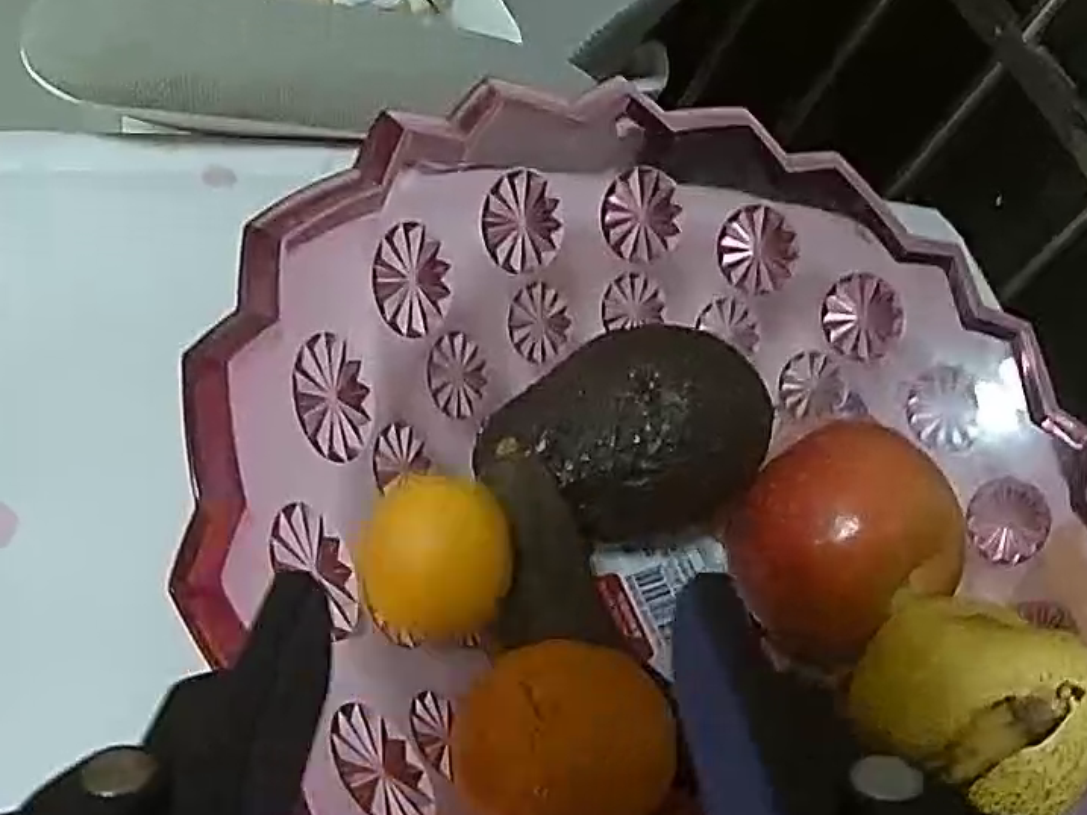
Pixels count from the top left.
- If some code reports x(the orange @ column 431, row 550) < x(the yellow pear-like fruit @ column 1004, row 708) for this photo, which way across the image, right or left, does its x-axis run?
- Right.
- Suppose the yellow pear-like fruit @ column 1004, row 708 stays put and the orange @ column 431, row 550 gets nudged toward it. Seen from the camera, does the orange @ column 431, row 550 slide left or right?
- Right.
